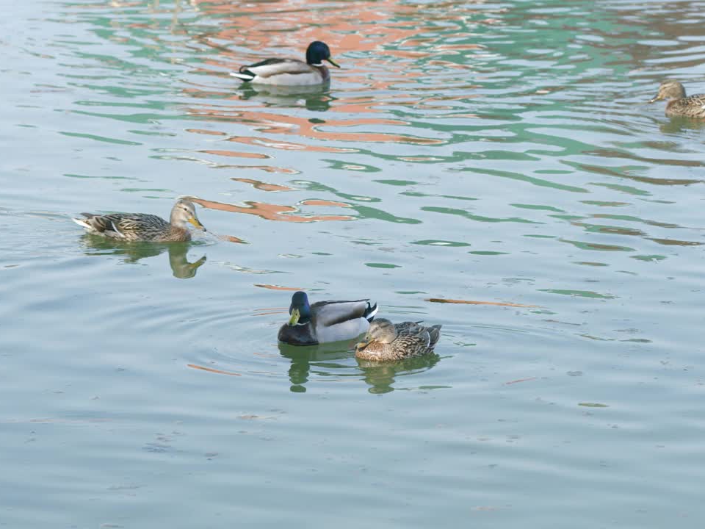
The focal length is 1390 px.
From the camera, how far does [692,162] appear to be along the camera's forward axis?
19.0 metres

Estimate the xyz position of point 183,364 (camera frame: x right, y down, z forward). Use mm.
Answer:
(-1319, 779, 10868)

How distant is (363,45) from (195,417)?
69.6 feet

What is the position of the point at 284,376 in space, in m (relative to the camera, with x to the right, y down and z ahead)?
(-0.53, 0.87, 10.77)

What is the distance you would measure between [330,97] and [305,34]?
7.88 metres

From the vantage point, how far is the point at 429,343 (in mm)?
10930

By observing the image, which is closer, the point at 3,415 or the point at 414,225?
the point at 3,415

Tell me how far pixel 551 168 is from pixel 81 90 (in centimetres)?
945

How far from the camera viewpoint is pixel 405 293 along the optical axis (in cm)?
1260

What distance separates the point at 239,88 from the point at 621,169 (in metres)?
9.07

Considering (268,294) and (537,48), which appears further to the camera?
(537,48)

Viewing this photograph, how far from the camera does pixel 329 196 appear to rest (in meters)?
16.7

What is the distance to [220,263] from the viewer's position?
555 inches

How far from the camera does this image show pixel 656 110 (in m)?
22.3

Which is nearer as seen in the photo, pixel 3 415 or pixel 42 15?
pixel 3 415

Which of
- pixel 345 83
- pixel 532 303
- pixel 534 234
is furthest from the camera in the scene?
pixel 345 83

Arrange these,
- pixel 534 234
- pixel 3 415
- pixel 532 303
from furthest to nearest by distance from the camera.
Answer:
pixel 534 234, pixel 532 303, pixel 3 415

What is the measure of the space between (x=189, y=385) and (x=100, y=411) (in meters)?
0.80

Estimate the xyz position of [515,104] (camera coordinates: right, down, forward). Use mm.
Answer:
(2614, -2567, 22377)

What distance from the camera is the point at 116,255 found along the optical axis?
14.5m

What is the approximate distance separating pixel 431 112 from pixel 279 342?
11.0 meters

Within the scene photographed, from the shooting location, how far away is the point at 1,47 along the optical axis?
92.8 feet

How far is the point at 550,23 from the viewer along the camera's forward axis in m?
31.8
